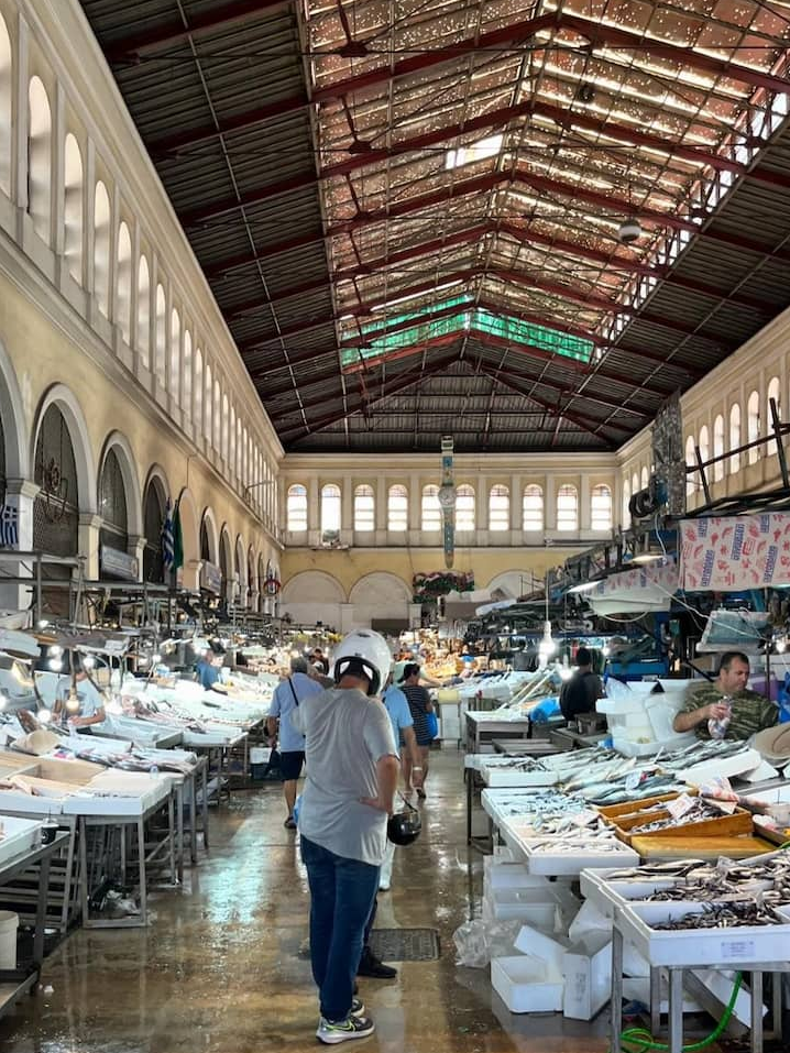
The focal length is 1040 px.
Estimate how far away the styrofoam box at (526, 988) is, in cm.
521.1
